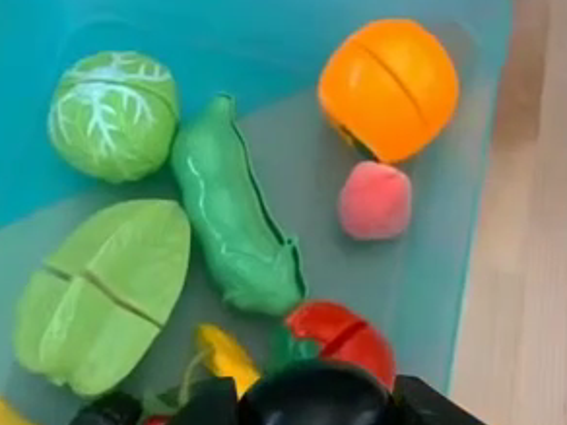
Does the cabbage measure wider than 0.089 meters?
[A] No
[B] Yes
[A]
The pea pod is where the cabbage has to end up. Which way does it move, left or right?
[A] left
[B] right
[B]
Which direction on screen, down or up, brings the pea pod to the cabbage?
[A] down
[B] up
[B]
